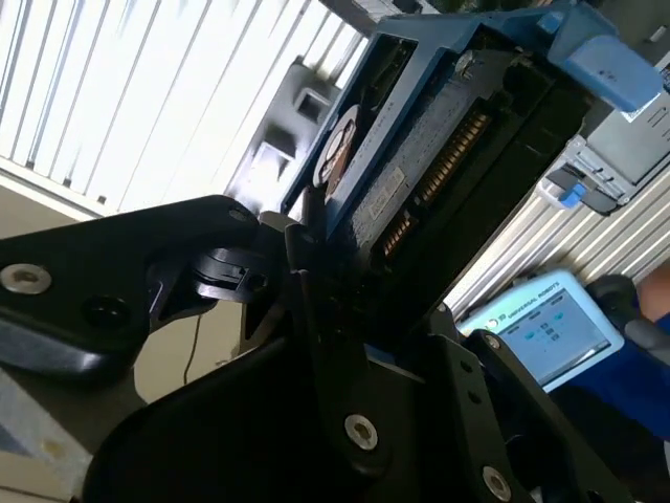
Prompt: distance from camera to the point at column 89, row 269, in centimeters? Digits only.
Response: 7.0

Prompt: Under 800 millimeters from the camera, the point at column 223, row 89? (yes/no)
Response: Yes.

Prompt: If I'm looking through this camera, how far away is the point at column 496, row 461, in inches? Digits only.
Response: 2.8

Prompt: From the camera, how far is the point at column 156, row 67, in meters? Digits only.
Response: 0.421

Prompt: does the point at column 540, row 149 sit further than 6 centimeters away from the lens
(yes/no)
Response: Yes.

